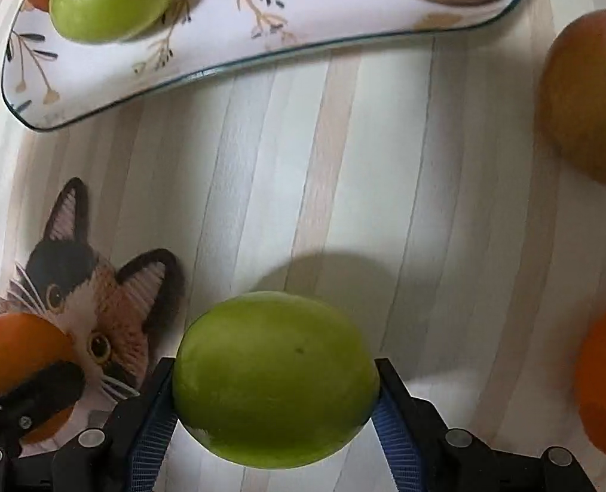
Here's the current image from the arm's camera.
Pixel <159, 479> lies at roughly 14.6cm from the camera.
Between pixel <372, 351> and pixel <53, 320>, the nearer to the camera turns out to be pixel <372, 351>.
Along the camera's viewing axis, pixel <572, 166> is 11.4cm out.
